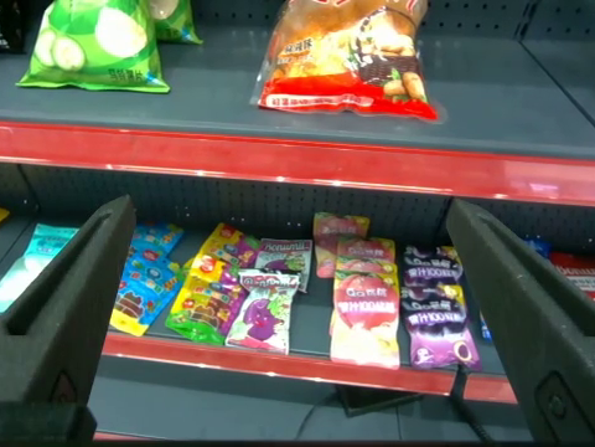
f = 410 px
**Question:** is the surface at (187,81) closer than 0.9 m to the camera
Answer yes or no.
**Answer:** yes

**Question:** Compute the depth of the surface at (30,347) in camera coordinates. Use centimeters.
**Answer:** 7.3 cm

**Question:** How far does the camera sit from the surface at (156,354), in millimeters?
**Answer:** 653 mm

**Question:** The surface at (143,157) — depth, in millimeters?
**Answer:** 378 mm

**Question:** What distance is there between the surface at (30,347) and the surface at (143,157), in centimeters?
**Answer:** 33.1 cm

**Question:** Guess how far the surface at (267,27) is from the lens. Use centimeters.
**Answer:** 57.8 cm

